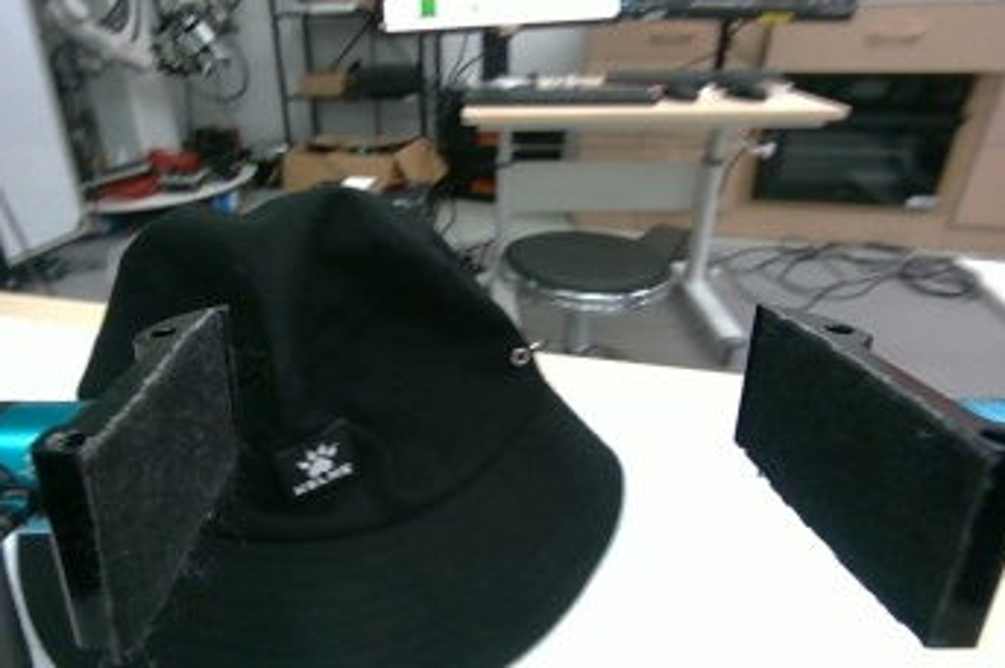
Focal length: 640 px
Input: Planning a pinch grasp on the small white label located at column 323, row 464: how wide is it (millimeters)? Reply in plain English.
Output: The estimated width of the small white label located at column 323, row 464 is 28 mm.
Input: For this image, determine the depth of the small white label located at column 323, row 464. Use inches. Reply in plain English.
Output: From where the picture was taken, the small white label located at column 323, row 464 is about 9.9 in away.
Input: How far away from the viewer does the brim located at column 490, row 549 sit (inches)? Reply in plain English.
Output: From the lens, the brim located at column 490, row 549 is about 10.7 in away.
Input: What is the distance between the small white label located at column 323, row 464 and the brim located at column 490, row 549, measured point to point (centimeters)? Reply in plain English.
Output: Going straight from the small white label located at column 323, row 464 to the brim located at column 490, row 549 covers 8.1 cm.
